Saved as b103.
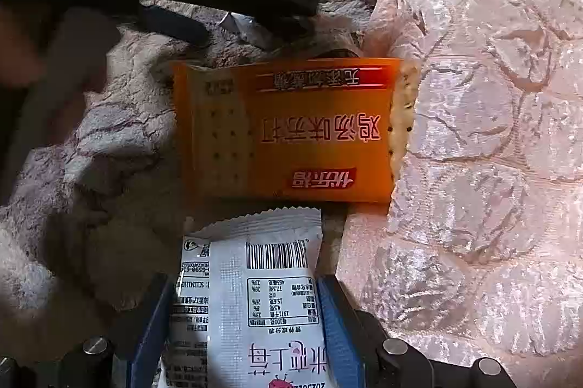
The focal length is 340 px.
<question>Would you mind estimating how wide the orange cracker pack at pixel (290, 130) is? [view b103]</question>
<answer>From the image, the width of the orange cracker pack at pixel (290, 130) is estimated at 5.5 centimeters.</answer>
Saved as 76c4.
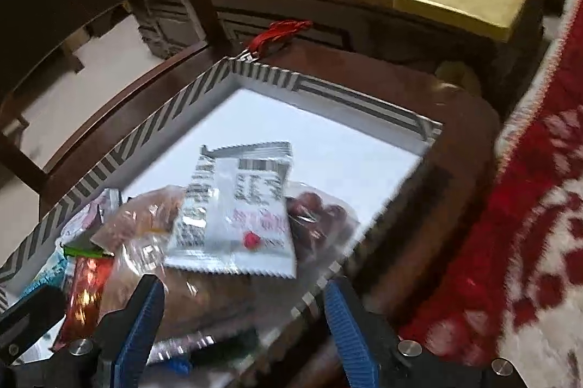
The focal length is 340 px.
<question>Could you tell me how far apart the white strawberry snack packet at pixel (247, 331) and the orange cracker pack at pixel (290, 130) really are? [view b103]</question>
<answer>The real-world distance between the white strawberry snack packet at pixel (247, 331) and the orange cracker pack at pixel (290, 130) is approximately 7.5 centimeters.</answer>
